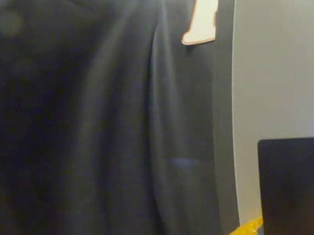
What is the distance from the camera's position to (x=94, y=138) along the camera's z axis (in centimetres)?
95.3

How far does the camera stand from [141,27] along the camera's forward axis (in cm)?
109.1

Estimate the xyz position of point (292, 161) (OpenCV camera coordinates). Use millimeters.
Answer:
(62, 25, 107)

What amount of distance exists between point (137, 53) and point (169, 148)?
0.46 meters

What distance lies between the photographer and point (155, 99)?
96.3 centimetres

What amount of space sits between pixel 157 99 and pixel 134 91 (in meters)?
0.10

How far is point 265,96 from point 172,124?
0.76m

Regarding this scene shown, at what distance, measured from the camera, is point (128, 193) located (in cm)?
91.8

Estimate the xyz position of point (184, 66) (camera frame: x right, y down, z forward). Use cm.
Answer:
(9.9, -21.5, 96.5)

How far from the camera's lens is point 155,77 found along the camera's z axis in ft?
3.27

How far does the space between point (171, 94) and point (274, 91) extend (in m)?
0.81

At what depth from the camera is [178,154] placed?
0.87 metres

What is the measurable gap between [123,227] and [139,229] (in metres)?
0.06

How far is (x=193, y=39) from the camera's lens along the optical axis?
3.226 ft

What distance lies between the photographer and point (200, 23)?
982 millimetres

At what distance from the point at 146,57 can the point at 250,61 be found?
3.044 feet

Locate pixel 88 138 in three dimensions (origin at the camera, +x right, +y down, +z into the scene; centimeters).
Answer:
(-27.1, 8.4, 95.1)

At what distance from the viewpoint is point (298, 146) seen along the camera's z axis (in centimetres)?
10.6
